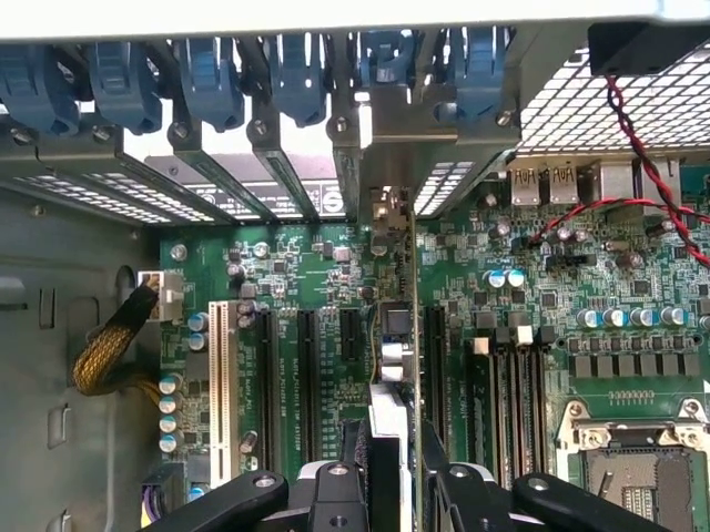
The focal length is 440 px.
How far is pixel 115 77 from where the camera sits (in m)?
0.10

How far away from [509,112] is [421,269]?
11.7 cm

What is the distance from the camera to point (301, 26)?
69mm

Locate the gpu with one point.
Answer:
(388, 411)

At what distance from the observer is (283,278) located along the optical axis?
0.721 feet

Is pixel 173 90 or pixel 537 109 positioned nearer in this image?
pixel 173 90

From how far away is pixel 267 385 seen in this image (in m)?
0.21

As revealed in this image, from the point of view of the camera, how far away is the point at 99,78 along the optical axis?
9.6 cm

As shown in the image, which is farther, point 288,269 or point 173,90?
point 288,269

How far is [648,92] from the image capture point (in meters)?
0.13

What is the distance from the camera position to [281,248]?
8.69 inches

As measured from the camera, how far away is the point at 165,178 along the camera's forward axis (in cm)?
13.9

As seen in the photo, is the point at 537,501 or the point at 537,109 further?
the point at 537,109

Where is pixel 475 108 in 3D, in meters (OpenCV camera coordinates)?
(0.028, -0.038, 0.102)

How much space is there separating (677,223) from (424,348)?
12.6 centimetres

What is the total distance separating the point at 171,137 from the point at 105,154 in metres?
0.02

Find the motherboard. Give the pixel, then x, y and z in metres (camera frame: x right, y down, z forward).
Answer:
[300,266], at (-0.027, -0.002, 0.220)

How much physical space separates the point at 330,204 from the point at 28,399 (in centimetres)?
14.2

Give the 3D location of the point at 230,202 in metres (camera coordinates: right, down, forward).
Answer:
(-0.051, -0.028, 0.179)
